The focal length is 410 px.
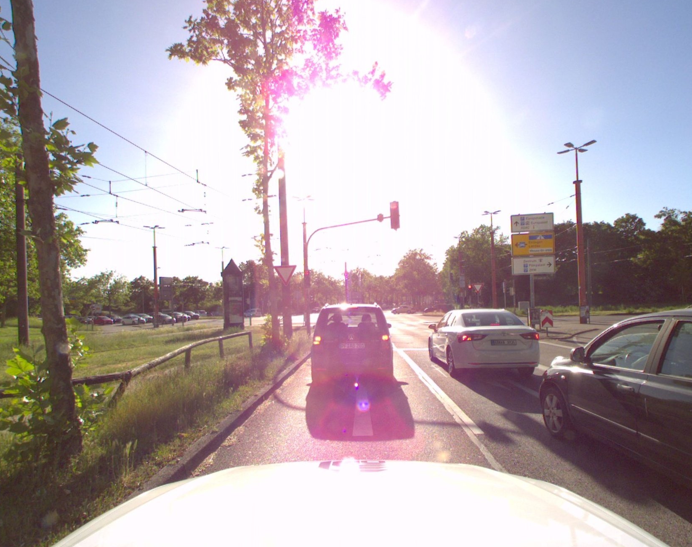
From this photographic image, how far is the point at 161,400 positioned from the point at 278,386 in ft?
9.26

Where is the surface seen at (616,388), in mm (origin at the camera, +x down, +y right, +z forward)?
(1020, 2408, 3574)

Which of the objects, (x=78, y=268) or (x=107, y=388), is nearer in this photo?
(x=107, y=388)

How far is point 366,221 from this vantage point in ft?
58.3

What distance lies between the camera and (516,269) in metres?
22.3

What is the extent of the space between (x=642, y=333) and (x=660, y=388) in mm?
550

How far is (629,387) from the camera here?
3.39m

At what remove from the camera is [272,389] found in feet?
23.7

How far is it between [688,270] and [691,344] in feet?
237

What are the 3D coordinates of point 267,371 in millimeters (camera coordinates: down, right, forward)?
(2129, -1735, 8808)

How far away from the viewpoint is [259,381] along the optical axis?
7.60 metres

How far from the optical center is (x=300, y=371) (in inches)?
387

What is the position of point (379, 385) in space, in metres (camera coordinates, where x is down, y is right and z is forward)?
(2.15, 0.64, 7.82)

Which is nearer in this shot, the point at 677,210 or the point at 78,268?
the point at 78,268

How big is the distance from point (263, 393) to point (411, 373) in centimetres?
386

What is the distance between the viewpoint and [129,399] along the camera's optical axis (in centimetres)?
509

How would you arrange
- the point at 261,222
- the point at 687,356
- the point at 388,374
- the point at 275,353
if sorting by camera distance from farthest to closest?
the point at 261,222 → the point at 275,353 → the point at 388,374 → the point at 687,356

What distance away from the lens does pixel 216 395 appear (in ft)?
20.8

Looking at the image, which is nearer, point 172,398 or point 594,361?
point 594,361

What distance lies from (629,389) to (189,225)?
22.8m

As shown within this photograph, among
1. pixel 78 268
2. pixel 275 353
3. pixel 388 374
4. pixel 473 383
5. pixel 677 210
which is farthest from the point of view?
pixel 677 210

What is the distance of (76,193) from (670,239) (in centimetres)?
8126

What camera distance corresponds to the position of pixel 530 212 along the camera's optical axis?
2268cm
